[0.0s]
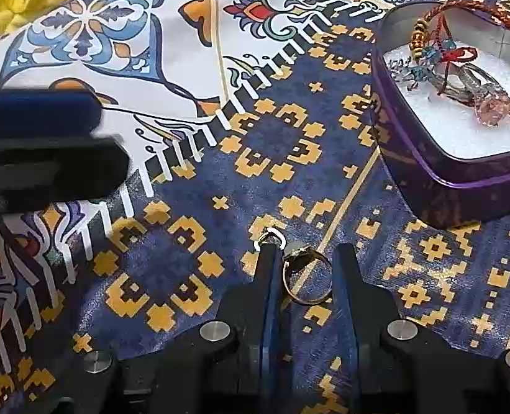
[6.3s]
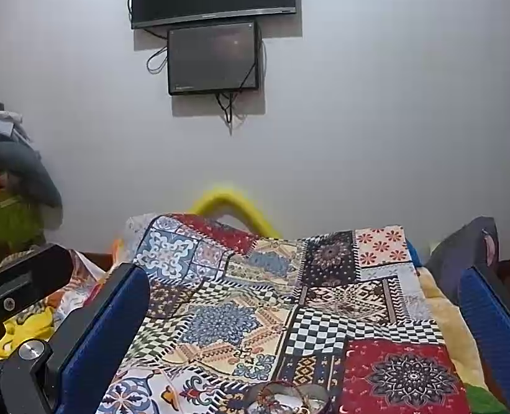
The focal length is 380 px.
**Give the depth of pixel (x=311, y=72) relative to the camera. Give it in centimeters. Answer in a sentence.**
Pixel (x=311, y=72) sits about 152.9 cm away.

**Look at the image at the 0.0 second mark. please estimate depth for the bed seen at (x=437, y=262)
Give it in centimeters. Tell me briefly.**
Estimated at 11.5 cm.

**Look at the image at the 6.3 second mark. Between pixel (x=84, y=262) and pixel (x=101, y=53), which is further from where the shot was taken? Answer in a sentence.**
Pixel (x=101, y=53) is further.

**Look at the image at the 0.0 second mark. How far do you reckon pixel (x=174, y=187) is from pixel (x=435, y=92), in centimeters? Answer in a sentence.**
It's about 10.3 cm.

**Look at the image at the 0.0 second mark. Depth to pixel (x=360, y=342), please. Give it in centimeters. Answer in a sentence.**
I'd estimate 7.8 cm.

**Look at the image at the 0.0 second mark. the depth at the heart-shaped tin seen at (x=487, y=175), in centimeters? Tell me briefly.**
Roughly 9.9 cm from the viewpoint.

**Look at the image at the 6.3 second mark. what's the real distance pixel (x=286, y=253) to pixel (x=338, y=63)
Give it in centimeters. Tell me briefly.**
90.0 cm

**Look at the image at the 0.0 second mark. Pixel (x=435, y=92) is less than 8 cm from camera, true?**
no

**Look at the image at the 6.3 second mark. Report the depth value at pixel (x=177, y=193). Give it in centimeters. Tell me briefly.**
176.5 cm from the camera.

